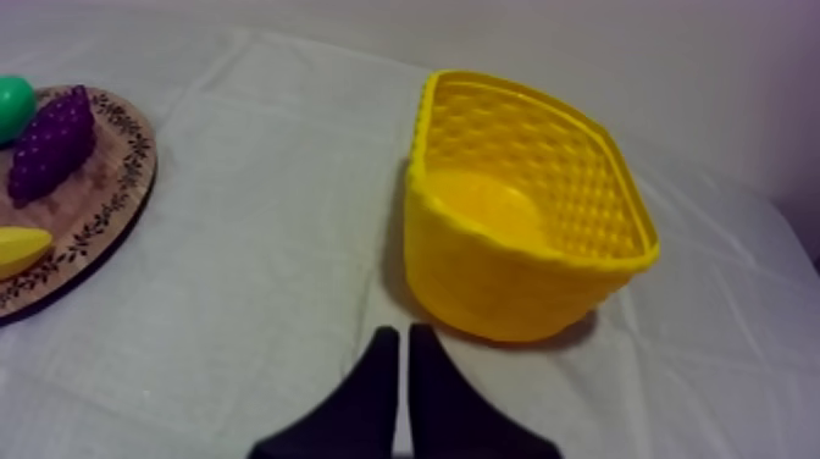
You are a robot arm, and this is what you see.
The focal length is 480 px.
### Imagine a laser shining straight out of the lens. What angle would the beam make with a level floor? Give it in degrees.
Around 43 deg

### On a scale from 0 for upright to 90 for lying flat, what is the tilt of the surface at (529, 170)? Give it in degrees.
Around 13 deg

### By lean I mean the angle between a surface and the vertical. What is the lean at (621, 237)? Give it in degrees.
Around 12 deg

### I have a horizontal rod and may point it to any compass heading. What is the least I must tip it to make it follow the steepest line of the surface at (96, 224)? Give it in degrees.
Around 6 deg

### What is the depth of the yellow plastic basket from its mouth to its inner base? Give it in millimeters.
Around 103 millimeters

